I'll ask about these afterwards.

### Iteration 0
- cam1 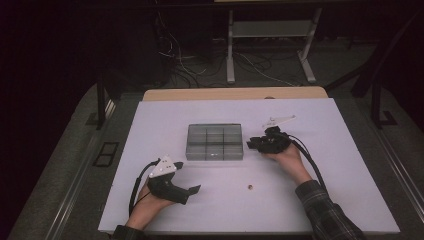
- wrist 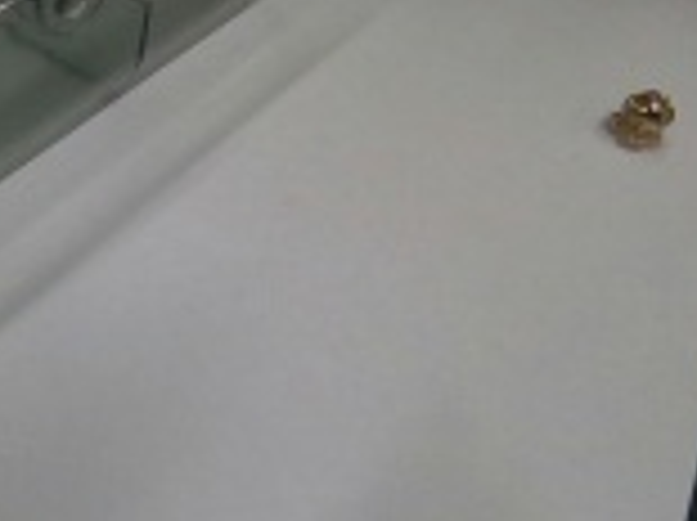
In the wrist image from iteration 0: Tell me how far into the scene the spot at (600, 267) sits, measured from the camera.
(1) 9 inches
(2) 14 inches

(1)


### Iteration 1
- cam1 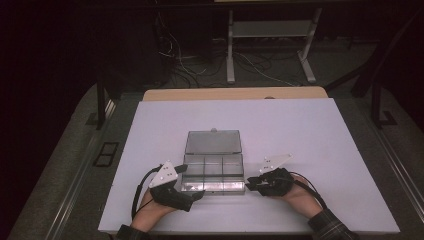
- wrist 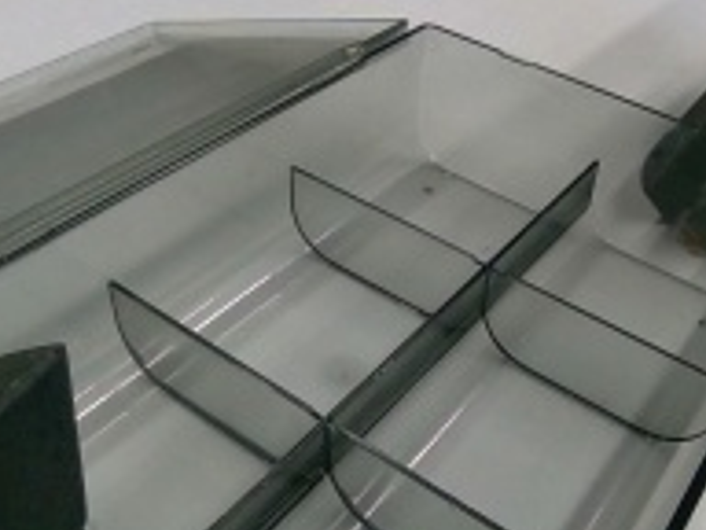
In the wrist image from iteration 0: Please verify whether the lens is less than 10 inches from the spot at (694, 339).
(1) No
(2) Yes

(2)

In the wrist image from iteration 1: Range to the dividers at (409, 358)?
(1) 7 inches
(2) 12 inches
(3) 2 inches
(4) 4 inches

(1)

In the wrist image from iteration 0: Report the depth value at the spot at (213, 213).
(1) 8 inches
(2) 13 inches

(1)

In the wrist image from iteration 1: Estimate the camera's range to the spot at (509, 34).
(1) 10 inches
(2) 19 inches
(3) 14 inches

(3)

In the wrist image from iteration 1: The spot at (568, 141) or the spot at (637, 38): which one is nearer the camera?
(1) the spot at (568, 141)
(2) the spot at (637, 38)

(1)

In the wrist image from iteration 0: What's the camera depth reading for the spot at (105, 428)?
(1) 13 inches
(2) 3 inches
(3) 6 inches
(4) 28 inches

(3)

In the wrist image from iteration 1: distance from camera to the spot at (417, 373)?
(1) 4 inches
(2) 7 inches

(2)

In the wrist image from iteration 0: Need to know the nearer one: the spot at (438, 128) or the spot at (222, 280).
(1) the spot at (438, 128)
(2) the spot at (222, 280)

(2)

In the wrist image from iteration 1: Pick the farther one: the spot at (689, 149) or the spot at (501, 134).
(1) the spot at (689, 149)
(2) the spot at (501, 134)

(2)

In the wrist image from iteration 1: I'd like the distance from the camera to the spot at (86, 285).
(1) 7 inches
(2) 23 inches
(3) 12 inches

(1)

